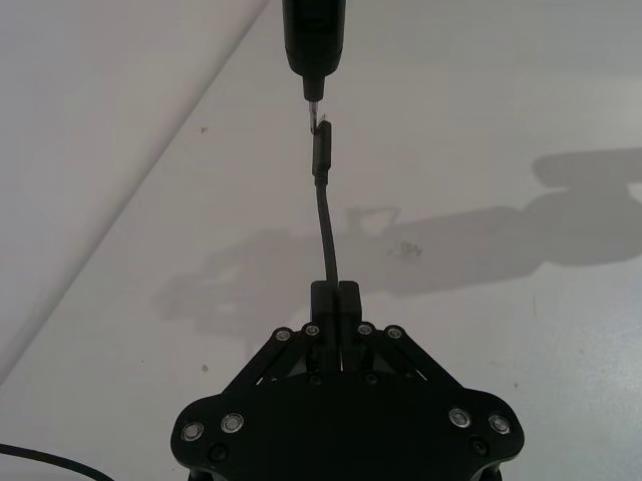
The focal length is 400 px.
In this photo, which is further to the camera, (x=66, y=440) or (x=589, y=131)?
(x=589, y=131)

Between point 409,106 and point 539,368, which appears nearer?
point 539,368

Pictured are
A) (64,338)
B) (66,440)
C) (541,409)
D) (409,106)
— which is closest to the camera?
(541,409)

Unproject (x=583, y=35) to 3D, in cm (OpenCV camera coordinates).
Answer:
(30.9, -24.3, 45.8)

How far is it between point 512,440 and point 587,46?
511 millimetres

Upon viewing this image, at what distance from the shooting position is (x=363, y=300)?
0.987 ft

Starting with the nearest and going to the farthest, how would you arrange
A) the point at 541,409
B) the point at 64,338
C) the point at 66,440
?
the point at 541,409, the point at 66,440, the point at 64,338

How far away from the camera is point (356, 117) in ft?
1.423

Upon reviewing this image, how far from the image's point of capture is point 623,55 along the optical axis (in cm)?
42.6

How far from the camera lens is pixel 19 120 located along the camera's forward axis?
346mm

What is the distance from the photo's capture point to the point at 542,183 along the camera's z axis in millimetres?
350

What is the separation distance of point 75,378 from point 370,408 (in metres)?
0.300

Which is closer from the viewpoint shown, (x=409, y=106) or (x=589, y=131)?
(x=589, y=131)

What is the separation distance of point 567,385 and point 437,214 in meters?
0.159

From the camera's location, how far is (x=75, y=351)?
324 mm

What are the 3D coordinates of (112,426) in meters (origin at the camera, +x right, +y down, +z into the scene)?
(-0.148, 0.132, 0.280)

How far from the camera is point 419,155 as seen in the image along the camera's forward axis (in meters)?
0.389

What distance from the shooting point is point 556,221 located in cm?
32.6

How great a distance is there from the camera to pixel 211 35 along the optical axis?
1.878 feet

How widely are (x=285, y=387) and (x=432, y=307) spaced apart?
205 millimetres

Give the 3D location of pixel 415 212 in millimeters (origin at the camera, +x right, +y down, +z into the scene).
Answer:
(84, -26, 348)

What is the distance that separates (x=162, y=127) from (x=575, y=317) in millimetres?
501

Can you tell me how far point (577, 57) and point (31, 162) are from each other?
1.879ft
